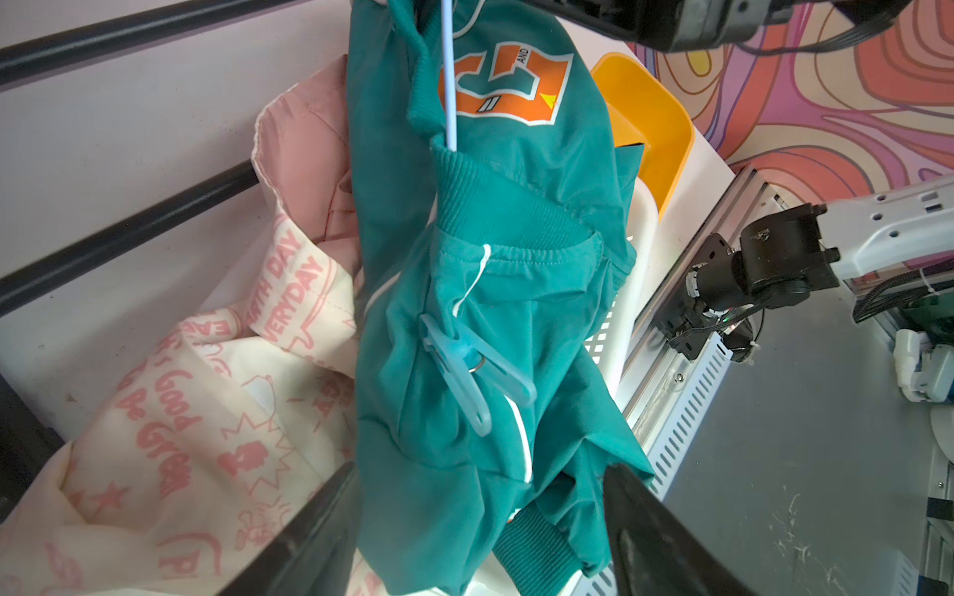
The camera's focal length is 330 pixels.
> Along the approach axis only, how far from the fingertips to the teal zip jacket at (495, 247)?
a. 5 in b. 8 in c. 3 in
c
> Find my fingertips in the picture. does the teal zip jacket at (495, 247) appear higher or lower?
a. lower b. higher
b
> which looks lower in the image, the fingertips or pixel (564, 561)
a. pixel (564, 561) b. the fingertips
a
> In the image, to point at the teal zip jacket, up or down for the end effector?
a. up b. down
a
